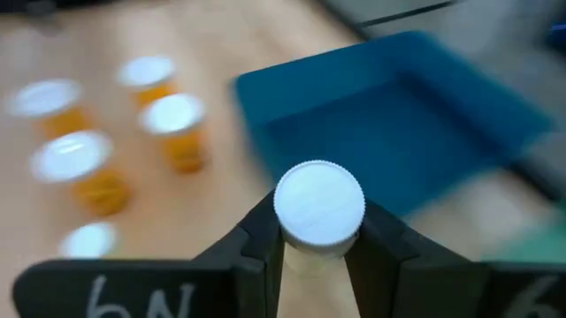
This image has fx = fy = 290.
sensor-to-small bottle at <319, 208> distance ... 0.081 m
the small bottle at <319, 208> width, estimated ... 0.024 m
